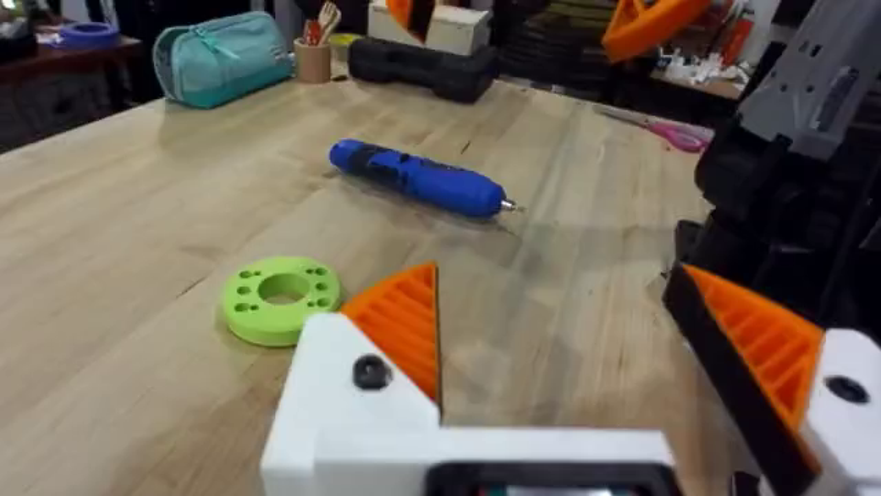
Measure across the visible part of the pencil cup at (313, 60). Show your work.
True size ≈ 5.7 cm
Edge pixels: (313, 46), (313, 83)
Apparent size = 83 − 46 = 37 px
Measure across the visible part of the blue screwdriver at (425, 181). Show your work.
True size ≈ 4.4 cm
Edge pixels: (421, 198), (432, 160)
Apparent size = √((432 − 421)² + (198 − 160)²) = 40 px
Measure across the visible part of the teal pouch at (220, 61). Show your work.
True size ≈ 20.3 cm
Edge pixels: (156, 74), (285, 49)
Apparent size = √((285 − 156)² + (74 − 49)²) = 131 px
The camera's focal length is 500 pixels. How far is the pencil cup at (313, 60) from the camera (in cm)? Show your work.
Depth = focal length × true size ÷ apparent size = 500 × 5.7 ÷ 37 = 77.0 cm
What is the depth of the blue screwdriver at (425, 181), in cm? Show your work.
Depth = focal length × true size ÷ apparent size = 500 × 4.4 ÷ 40 = 55.0 cm
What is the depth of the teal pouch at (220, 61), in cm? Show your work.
Depth = focal length × true size ÷ apparent size = 500 × 20.3 ÷ 131 = 77.5 cm
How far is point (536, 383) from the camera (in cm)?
36.3
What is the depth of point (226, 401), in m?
0.324
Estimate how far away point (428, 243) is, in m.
0.495
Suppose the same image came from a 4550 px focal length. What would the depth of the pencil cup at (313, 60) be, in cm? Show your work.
Depth = focal length × true size ÷ apparent size = 4550 × 5.7 ÷ 37 = 700.9 cm
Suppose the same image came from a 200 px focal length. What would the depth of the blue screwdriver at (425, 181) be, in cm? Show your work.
Depth = focal length × true size ÷ apparent size = 200 × 4.4 ÷ 40 = 22.0 cm
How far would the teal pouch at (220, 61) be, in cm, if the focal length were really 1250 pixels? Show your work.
Depth = focal length × true size ÷ apparent size = 1250 × 20.3 ÷ 131 = 193.7 cm
